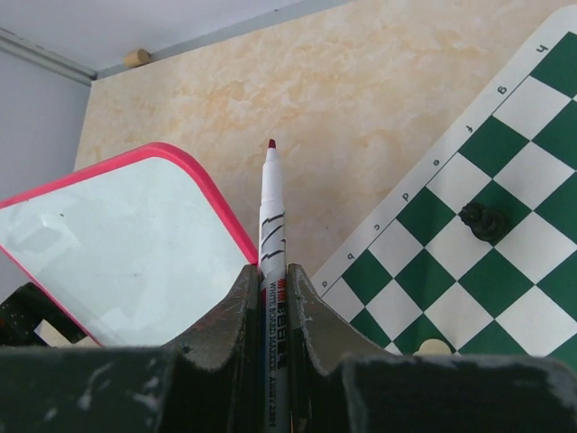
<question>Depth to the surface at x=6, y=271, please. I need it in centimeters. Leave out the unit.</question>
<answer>76.1</answer>
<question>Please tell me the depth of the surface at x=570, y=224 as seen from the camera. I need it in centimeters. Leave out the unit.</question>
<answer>26.3</answer>
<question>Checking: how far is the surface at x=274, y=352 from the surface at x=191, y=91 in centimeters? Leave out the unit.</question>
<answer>53.0</answer>
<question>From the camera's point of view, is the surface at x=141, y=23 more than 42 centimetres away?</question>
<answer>Yes</answer>
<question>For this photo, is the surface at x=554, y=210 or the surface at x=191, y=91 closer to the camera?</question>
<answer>surface at x=554, y=210</answer>
